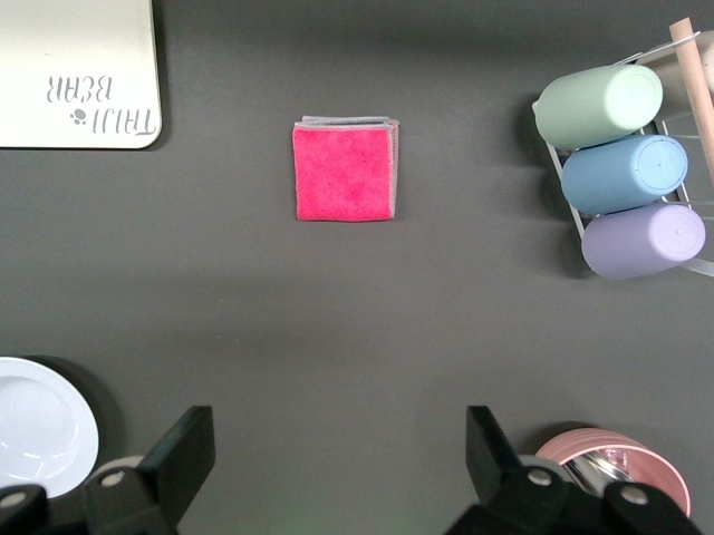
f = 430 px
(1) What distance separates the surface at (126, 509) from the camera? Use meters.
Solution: Looks like 0.092m.
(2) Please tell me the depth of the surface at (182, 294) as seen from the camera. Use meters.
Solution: Roughly 0.576m.
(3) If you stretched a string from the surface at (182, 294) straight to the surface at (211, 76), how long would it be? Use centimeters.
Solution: roughly 27.9cm
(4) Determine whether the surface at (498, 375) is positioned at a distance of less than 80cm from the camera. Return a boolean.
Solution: true
